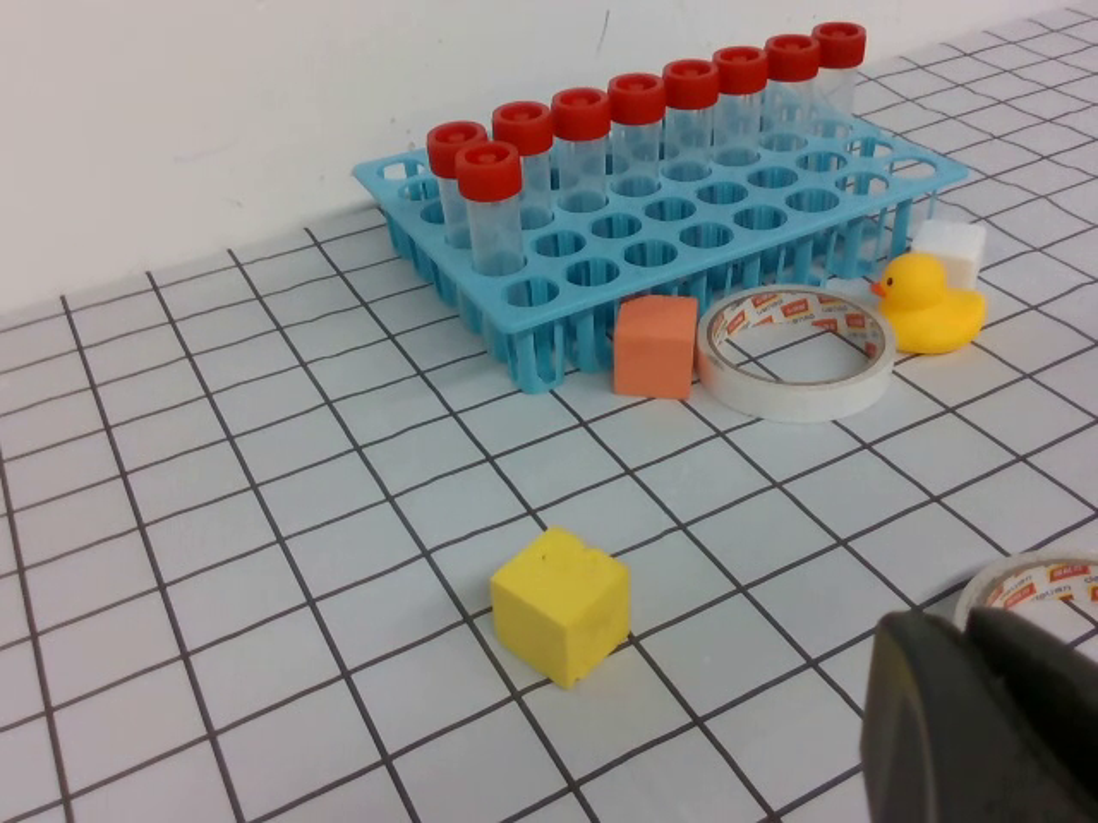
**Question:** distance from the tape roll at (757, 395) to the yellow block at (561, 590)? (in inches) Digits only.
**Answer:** 6.7

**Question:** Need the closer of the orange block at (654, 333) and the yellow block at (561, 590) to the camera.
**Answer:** yellow block

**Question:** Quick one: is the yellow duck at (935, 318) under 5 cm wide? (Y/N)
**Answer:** Y

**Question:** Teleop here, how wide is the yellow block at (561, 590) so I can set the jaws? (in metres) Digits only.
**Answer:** 0.050

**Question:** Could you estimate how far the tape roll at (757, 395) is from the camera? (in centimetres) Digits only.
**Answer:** 47.7

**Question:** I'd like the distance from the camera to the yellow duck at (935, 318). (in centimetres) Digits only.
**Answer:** 50.6

